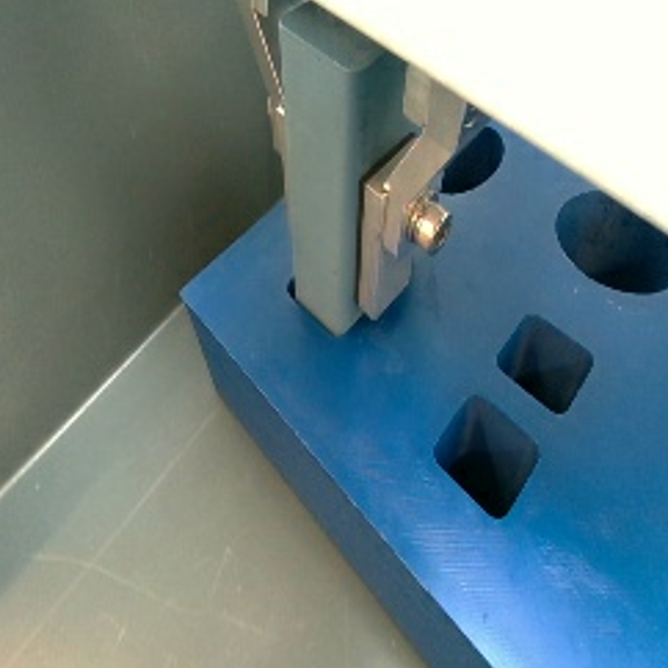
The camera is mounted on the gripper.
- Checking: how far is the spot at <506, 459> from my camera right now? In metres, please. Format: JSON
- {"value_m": 0.137}
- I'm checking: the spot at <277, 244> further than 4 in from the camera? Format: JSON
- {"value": true}
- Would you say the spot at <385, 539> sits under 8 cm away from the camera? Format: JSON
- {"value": false}
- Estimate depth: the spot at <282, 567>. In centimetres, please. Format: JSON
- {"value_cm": 15.9}
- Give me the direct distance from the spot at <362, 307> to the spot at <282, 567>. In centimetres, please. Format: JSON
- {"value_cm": 8.0}
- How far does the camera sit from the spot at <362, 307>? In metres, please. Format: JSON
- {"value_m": 0.136}
